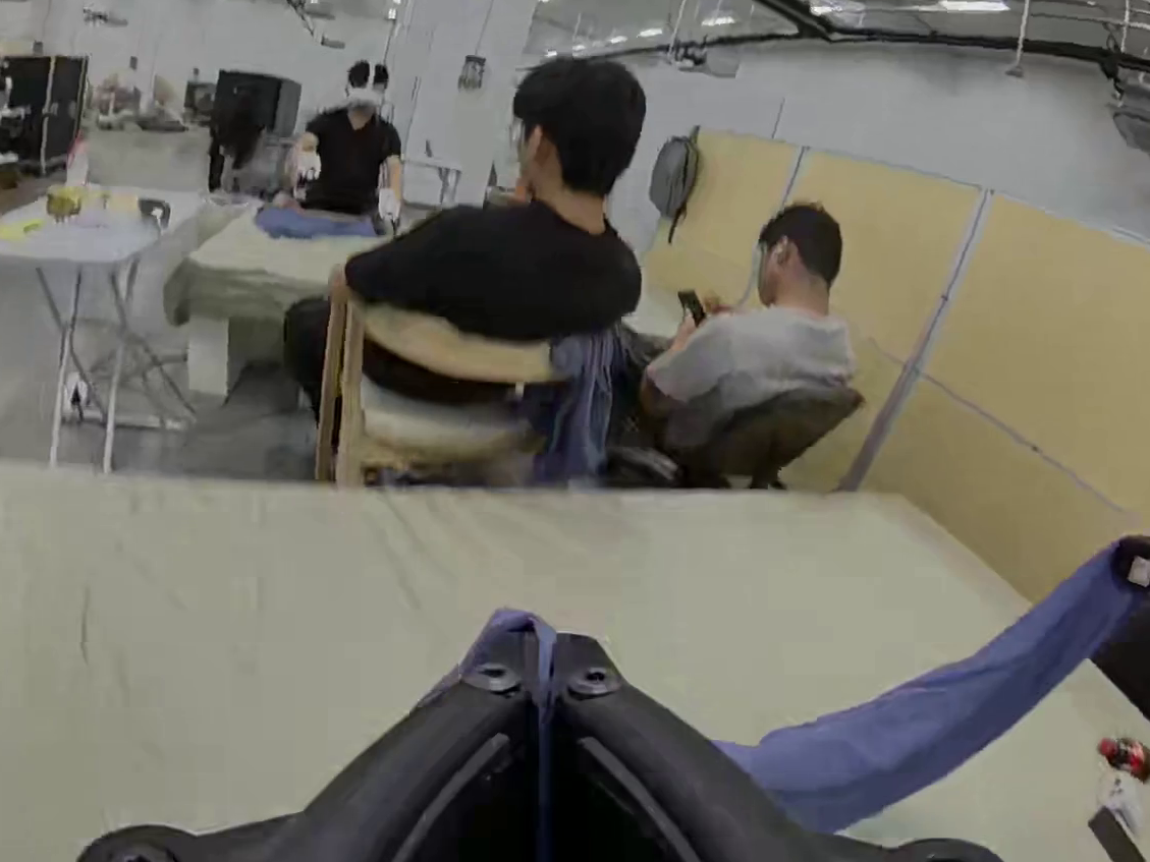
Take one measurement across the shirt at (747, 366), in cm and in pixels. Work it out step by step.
True span ≈ 21.0 cm
Edge pixels: (724, 313), (763, 402)
Apparent span = √((763 − 724)² + (402 − 313)²) = 97 px
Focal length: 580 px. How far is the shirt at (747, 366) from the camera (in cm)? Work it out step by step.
Distance from the camera = focal length × true span ÷ apparent span = 580 × 21.0 ÷ 97 = 125.6 cm
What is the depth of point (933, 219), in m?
1.67
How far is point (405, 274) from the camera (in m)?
0.88
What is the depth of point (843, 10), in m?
5.99
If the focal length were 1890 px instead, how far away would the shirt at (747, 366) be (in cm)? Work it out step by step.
Distance from the camera = focal length × true span ÷ apparent span = 1890 × 21.0 ÷ 97 = 409.2 cm
